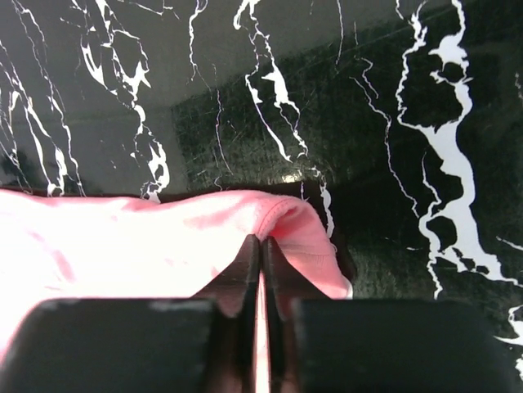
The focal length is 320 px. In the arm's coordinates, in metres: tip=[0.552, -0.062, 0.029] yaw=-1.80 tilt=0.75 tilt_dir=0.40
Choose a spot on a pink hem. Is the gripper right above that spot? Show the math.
Pink hem: pixel (310, 225)
Going straight down, the gripper lands at: (276, 230)
Gap right in the picture ≈ 0.020 m
Gap up in the picture ≈ 0.008 m
Picture right, in the arm's axes = (cos(yaw), sin(yaw)) = (cos(-1.80), sin(-1.80)) = (-0.227, -0.974)
Picture up, in the arm's axes = (-sin(yaw), cos(yaw)) = (0.974, -0.227)
Move = gap right * picture right + gap up * picture up = 0.020 * (-0.227, -0.974) + 0.008 * (0.974, -0.227) = (0.003, -0.021) m
New position = tip + move = (0.552, -0.062) + (0.003, -0.021) = (0.555, -0.083) m
Length of the move = sqrt(0.003^2 + (-0.021)^2) = 0.021 m
Lined up (within 0.02 m)? 0.021 >= 0.02, so no
